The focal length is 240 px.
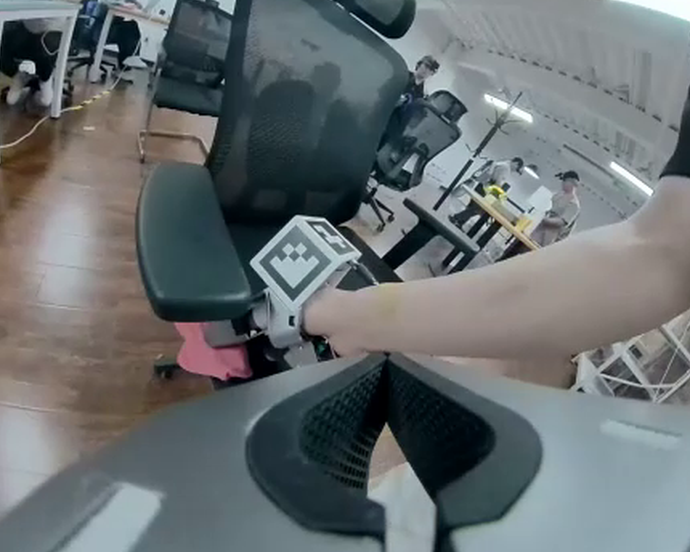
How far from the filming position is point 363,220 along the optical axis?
1.99m

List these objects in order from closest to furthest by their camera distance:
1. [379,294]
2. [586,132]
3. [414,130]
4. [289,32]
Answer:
[379,294]
[289,32]
[414,130]
[586,132]

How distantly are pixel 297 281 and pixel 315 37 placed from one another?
1.625ft

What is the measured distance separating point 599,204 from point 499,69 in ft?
10.29

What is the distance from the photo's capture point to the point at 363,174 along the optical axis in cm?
61.6

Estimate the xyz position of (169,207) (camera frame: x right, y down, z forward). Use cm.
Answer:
(-15.3, -5.4, 18.5)

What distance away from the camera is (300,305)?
22.3 cm

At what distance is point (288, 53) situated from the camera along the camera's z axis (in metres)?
0.35

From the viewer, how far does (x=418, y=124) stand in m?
1.38

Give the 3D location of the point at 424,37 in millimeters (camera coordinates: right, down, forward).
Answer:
(1210, -3975, 2764)

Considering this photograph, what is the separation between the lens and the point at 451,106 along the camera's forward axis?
4.116 feet

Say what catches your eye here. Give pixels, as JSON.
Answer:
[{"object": "mesh backrest", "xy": [315, 109]}]

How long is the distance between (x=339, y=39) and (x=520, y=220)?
1.51 m

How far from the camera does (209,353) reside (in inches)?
10.27

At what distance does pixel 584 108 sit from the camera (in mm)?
1715

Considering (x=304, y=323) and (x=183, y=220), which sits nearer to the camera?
(x=183, y=220)

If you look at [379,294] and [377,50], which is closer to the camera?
[379,294]

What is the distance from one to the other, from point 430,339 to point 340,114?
511 mm
